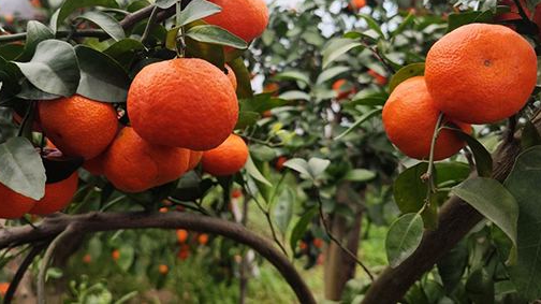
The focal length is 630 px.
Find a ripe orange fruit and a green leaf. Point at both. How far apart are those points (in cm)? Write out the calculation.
Ripe orange fruit: pixel (481, 73), depth ≈ 39.9 cm
Green leaf: pixel (492, 204), depth ≈ 38.1 cm
Difference across the image ≈ 8.0 cm
Depth difference = 39.9 - 38.1 = 1.8 cm
Distance = √(difference across the image² + depth difference²) = √(8.0² + 1.8²) = 8.2 cm
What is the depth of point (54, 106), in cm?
43.2
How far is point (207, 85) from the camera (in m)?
0.410
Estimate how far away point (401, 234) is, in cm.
40.6
